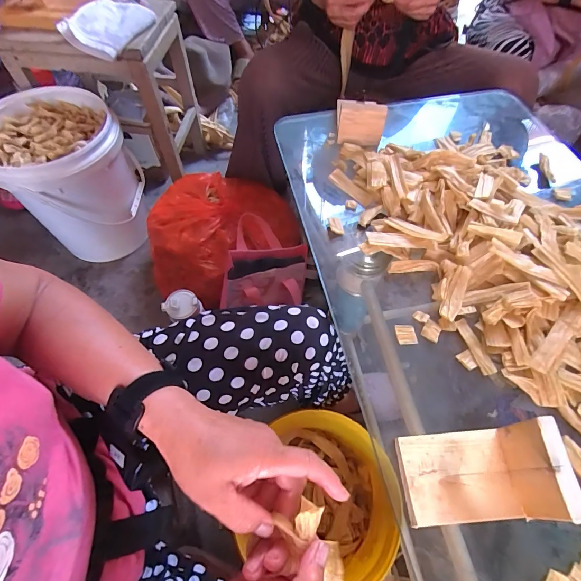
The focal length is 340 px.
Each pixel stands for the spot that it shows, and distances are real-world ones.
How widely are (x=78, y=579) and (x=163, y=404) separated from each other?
0.13 metres

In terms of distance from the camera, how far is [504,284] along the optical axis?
429mm

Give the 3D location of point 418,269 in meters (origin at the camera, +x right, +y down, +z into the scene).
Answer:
(0.175, -0.030, 0.467)

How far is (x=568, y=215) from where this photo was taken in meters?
0.50

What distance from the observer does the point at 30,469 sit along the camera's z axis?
0.24 meters

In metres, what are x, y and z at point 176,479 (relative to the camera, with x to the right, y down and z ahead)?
(-0.086, 0.142, 0.267)

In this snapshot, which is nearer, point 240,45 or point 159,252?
point 159,252

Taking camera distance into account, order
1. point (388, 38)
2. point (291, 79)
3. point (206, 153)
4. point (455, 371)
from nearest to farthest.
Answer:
point (455, 371) < point (291, 79) < point (388, 38) < point (206, 153)

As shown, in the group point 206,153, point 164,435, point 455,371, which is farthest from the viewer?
point 206,153

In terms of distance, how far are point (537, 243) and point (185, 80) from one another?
102.1 cm

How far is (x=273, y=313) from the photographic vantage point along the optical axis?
428 mm

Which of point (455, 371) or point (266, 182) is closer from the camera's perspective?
point (455, 371)

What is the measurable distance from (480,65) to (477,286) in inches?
23.94

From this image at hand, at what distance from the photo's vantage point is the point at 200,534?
685 mm

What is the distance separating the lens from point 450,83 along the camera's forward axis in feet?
2.58

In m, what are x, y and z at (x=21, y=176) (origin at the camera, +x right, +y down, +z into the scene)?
(-0.549, -0.235, 0.711)

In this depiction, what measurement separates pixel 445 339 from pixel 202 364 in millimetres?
294

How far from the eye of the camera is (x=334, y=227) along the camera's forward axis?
0.49 meters

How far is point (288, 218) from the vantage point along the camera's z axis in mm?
853

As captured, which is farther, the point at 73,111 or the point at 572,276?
the point at 73,111

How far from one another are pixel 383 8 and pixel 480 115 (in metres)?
0.34

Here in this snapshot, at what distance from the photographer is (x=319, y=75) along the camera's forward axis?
0.78 m

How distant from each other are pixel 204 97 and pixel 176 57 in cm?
28.6
